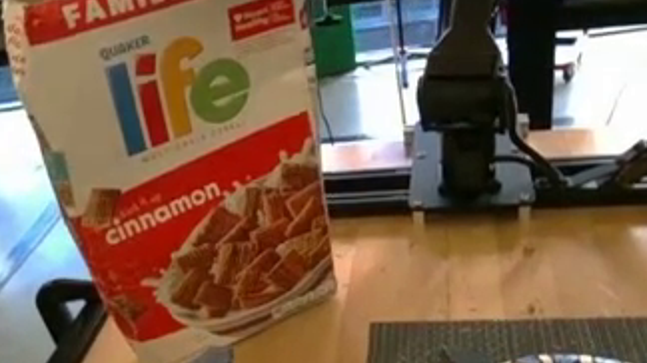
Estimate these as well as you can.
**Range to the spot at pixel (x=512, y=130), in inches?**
26.2

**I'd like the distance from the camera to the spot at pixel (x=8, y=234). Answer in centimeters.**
263.2

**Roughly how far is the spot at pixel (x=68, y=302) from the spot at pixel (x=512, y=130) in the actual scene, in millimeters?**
482

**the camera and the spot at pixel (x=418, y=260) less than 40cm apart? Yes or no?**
No

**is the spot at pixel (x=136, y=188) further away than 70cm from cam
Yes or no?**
No

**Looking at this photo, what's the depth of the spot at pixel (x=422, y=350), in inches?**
21.3

